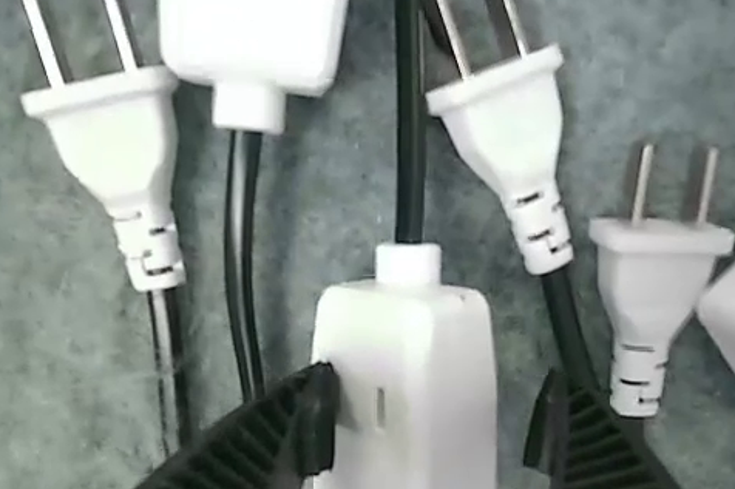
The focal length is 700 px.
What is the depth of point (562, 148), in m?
0.14
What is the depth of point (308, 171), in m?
0.14
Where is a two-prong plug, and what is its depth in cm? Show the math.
Position in the image: (501, 113)
Edge pixels: (446, 127), (562, 122)
Size in pixels = sqrt((562 - 446)^2 + (127 - 122)^2) = 116 px
Physical size ≈ 2.1 cm
Depth = focal length * physical size / size in pixels = 700 * 2.1 / 116 = 12.7 cm
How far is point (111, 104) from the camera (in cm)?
12.8
